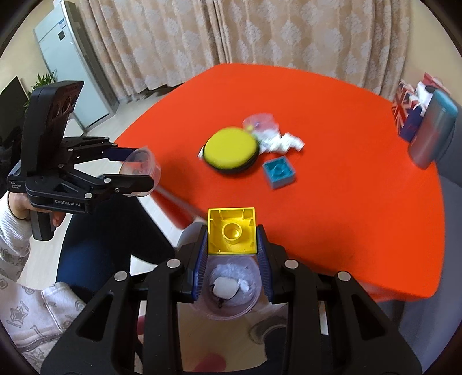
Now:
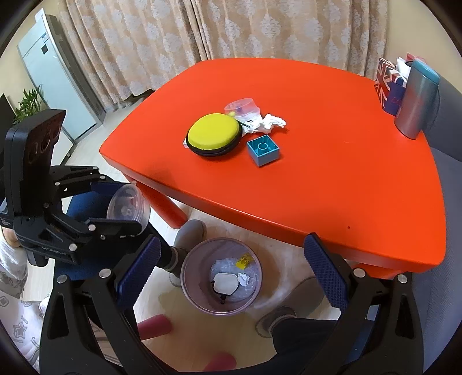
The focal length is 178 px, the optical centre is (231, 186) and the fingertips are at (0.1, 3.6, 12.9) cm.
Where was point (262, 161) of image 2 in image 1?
[276, 184]
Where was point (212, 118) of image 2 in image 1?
[231, 134]
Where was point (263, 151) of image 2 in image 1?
[278, 176]
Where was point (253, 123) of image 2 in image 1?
[270, 141]
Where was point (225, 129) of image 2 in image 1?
[243, 149]
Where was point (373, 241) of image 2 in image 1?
[368, 270]
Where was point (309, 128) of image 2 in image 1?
[325, 151]
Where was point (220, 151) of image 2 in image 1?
[236, 169]
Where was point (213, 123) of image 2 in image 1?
[232, 140]
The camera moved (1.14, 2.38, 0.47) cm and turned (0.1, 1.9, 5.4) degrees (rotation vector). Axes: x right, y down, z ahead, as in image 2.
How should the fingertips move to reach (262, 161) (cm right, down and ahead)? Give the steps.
In image 1: (276, 184)
Lens distortion: too large to triangulate
Estimated depth ≈ 21.9 cm
Right of the camera ≈ 3.9 cm
Down from the camera ≈ -3.2 cm
Offset = (right, down, depth) − fingertips = (3.9, -3.2, 21.9) − (0.1, 3.6, 12.9) = (3.8, -6.8, 9.0) cm
Between the fingers? no
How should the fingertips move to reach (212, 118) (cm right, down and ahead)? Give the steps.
In image 1: (231, 134)
Lens distortion: too large to triangulate
Estimated depth ≈ 24.8 cm
Right of the camera ≈ -2.7 cm
Down from the camera ≈ -10.2 cm
Offset = (right, down, depth) − fingertips = (-2.7, -10.2, 24.8) − (0.1, 3.6, 12.9) = (-2.8, -13.8, 11.9) cm
Between the fingers? no
